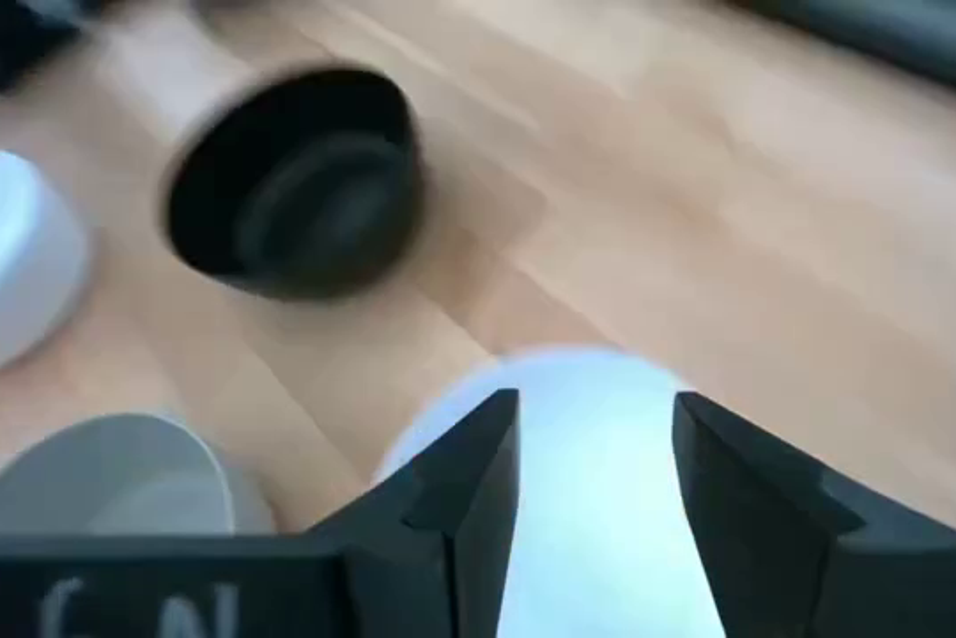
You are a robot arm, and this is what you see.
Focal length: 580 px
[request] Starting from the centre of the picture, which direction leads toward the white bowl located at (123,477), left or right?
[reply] left
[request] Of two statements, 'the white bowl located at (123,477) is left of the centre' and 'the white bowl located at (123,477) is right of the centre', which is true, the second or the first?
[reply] the first
